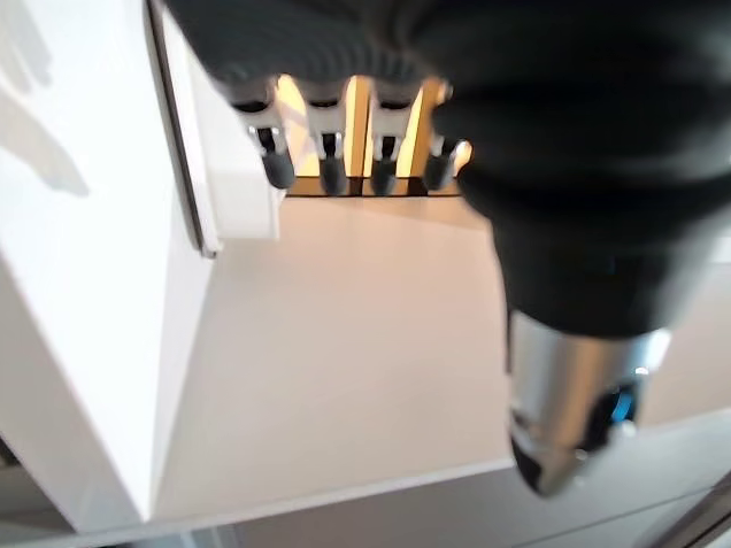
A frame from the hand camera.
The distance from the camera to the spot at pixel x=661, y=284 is 0.059 meters.
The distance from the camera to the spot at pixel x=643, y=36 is 0.044 meters.
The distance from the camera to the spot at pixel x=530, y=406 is 0.087 meters.
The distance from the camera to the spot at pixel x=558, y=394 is 0.080 meters.
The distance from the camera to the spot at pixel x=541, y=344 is 0.076 meters.
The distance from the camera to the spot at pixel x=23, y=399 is 0.157 meters.
